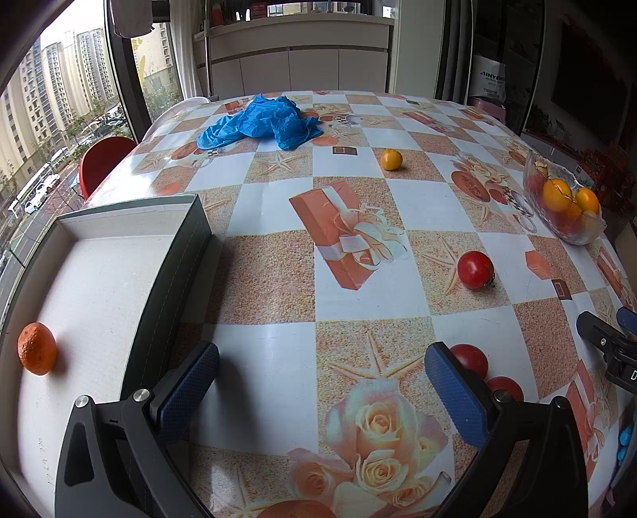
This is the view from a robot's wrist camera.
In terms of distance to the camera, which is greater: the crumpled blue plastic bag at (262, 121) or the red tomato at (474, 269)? the crumpled blue plastic bag
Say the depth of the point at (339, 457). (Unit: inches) ~3.3 inches
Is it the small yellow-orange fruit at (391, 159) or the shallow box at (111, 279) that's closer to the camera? the shallow box
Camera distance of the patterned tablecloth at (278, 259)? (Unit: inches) ~5.9 inches
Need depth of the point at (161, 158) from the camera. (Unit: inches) ~10.1 inches
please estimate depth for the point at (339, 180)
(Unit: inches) ~7.8 inches
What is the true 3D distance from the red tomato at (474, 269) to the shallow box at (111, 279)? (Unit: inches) ~9.7 inches
